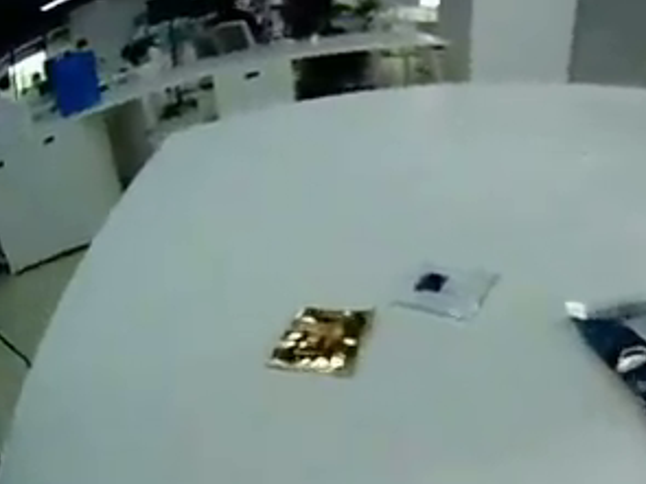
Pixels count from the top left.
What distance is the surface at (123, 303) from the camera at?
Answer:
423 millimetres
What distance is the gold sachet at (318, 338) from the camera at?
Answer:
324 millimetres
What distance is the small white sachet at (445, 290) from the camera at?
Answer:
345 millimetres
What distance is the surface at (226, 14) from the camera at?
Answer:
4342 millimetres
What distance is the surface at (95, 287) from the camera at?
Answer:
465 millimetres
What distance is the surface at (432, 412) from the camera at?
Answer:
246 millimetres
